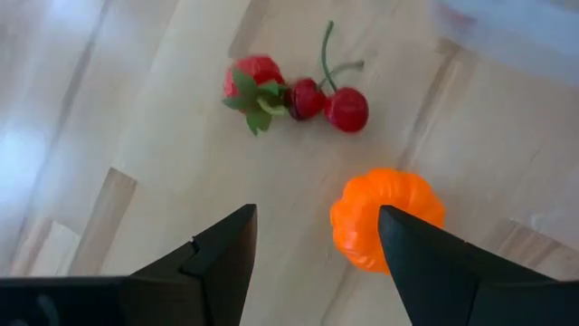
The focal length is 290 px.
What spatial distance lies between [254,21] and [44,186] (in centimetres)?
18.2

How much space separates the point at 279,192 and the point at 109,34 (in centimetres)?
15.2

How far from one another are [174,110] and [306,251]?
11.9cm

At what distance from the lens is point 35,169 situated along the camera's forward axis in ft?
0.66

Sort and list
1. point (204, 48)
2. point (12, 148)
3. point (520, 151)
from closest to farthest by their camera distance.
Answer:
point (520, 151)
point (204, 48)
point (12, 148)

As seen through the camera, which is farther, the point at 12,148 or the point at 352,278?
the point at 12,148

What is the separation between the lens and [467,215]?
15.6 cm

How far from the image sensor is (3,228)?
20.9 cm

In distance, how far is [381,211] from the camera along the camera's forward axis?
0.10 metres

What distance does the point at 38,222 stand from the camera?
0.667ft

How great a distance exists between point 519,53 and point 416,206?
0.331ft

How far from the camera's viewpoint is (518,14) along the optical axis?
149mm

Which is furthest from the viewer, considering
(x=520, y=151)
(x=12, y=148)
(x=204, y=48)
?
(x=12, y=148)

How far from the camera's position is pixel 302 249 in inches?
6.76

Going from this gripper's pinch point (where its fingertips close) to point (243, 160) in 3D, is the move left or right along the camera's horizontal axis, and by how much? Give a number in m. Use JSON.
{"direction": "left", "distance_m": 0.039}

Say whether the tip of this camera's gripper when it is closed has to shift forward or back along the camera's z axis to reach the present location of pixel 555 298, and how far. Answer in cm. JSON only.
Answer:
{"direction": "back", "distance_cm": 6.7}

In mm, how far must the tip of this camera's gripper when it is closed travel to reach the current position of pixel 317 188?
60

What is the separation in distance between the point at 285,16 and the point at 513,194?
0.16m

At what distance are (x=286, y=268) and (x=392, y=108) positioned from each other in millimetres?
110

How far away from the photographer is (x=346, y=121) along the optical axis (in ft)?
0.49

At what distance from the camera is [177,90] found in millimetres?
183

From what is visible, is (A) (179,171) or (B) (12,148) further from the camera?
(B) (12,148)

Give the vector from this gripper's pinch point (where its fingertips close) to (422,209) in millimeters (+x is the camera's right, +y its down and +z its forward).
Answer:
(48, 0, 20)

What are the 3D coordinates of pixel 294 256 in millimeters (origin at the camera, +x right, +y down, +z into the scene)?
(1, 54, 173)

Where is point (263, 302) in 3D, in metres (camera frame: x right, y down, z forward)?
(-0.017, 0.083, 0.177)

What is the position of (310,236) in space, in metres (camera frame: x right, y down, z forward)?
(0.011, 0.041, 0.171)

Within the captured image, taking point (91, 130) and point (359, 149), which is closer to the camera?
point (359, 149)
